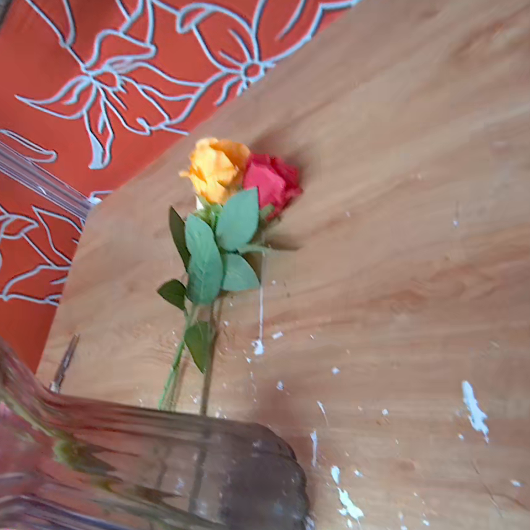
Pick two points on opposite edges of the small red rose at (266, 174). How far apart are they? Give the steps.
True span ≈ 5.4 cm
Opposite edges: (253, 154), (287, 205)
Apparent span = √((287 - 253)² + (205 - 154)²) = 61 px
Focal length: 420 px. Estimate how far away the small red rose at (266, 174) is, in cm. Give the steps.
Distance from the camera = focal length × true span / apparent span = 420 × 5.4 / 61 = 37.2 cm
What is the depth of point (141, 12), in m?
0.54
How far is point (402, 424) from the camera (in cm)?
25.1
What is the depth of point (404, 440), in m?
0.25
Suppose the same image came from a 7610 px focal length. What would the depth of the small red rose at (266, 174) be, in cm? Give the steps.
Distance from the camera = focal length × true span / apparent span = 7610 × 5.4 / 61 = 673.7 cm
